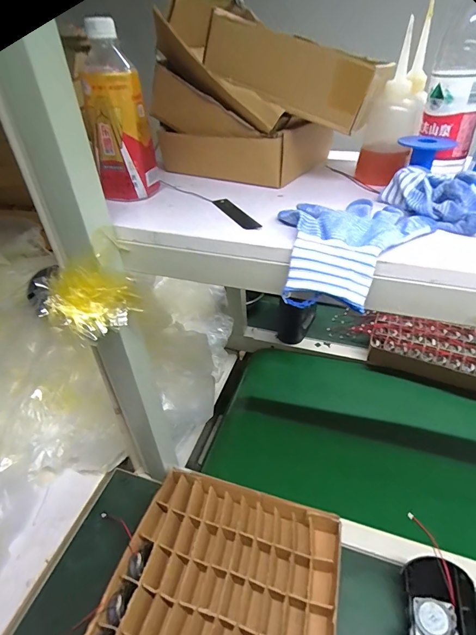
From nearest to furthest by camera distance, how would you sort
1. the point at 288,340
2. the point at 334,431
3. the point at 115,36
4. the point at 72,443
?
1. the point at 115,36
2. the point at 72,443
3. the point at 334,431
4. the point at 288,340

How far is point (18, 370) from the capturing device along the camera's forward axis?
75.7 centimetres

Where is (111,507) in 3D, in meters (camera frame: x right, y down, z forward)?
(-0.231, 0.349, 0.666)

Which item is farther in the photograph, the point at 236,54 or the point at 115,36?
the point at 236,54

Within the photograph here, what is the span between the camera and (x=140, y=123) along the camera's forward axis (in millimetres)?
413

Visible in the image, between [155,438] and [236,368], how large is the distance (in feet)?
1.283

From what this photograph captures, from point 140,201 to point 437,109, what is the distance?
1.245 ft

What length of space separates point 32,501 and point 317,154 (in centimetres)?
77.1

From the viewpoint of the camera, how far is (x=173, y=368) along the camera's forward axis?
2.479 ft

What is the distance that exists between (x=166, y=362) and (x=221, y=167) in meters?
0.397

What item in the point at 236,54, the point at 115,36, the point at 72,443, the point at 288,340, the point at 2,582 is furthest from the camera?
the point at 288,340

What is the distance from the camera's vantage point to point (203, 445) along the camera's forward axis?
86.7cm

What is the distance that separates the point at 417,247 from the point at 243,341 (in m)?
0.724

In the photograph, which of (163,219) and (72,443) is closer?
(163,219)

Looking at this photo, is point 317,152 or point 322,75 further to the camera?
point 317,152

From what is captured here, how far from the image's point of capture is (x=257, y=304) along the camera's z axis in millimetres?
1084

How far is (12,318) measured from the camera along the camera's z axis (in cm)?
81.8

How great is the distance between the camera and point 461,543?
2.255 feet

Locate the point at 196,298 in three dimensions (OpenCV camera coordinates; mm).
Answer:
(-115, -52, 1011)

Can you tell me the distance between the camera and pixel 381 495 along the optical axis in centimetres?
77.8

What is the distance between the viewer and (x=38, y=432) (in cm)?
69.9

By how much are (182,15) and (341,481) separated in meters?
0.882

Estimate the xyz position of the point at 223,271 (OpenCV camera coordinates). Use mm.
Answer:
(-17, -51, 405)
